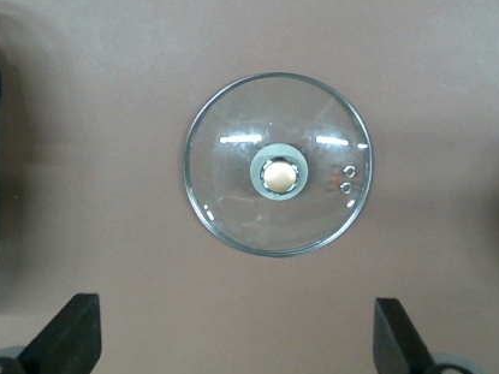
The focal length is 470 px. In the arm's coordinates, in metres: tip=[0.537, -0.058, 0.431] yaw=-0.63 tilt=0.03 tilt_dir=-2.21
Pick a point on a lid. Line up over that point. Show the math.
Lid: pixel (278, 161)
Where the gripper would land: (258, 160)
Gap right in the picture ≈ 0.023 m
Gap up in the picture ≈ -0.001 m
Picture right, in the arm's axes = (cos(yaw), sin(yaw)) = (cos(-0.63), sin(-0.63)) = (0.808, -0.589)
Picture up, in the arm's axes = (-sin(yaw), cos(yaw)) = (0.589, 0.808)
Move = gap right · picture right + gap up · picture up = 0.023 · (0.808, -0.589) + (-0.001) · (0.589, 0.808) = (0.018, -0.014) m
Target = tip + move = (0.537, -0.058) + (0.018, -0.014) = (0.555, -0.072) m
Distance to move = √(0.018² + (-0.014)²) = 0.023 m
Lined up to begin with (within 0.02 m)? 0.023 ≥ 0.02, so no
